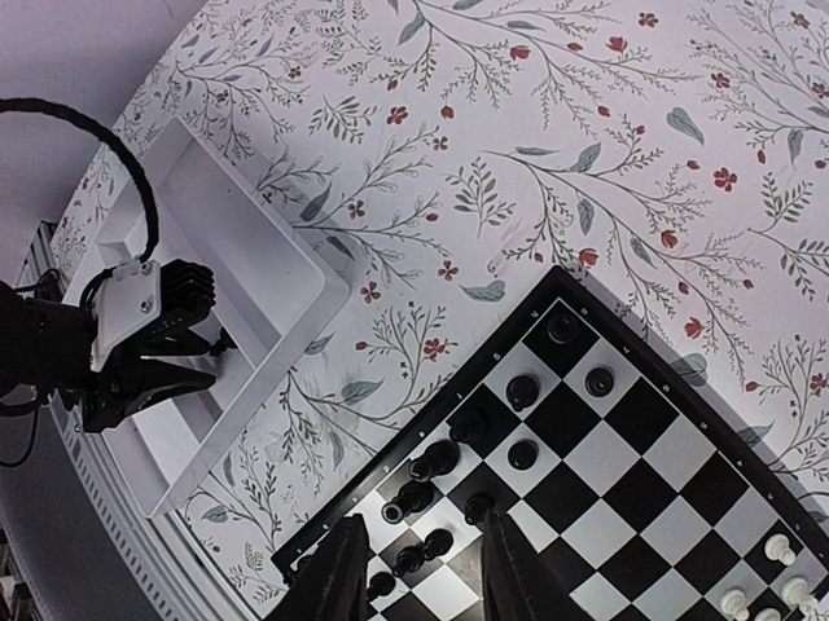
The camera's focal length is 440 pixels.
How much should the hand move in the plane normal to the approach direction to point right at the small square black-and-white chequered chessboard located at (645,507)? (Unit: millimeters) right: 125 millimeters / down: 99 millimeters
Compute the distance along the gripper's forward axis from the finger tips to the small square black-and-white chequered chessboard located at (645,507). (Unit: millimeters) 75 millimeters
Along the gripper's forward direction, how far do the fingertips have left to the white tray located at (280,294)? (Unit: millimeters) 231 millimeters
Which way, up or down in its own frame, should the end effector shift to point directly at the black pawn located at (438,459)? down
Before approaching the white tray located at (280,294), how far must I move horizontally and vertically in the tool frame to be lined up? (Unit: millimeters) left: 101 millimeters / down: 39 millimeters
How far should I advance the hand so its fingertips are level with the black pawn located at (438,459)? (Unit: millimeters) 119 millimeters
